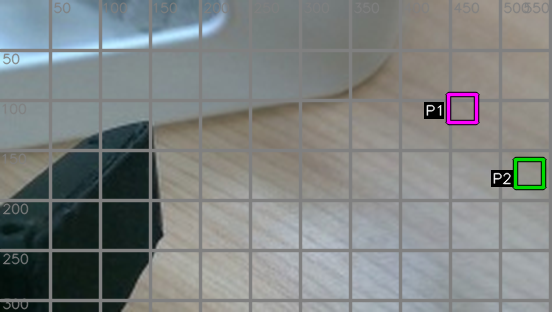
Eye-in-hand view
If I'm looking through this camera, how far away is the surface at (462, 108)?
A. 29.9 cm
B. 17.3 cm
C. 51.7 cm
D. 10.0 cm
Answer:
B
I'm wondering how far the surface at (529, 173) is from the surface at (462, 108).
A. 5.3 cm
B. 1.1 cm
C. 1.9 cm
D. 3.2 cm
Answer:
D
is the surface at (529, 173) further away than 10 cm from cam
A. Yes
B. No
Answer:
A
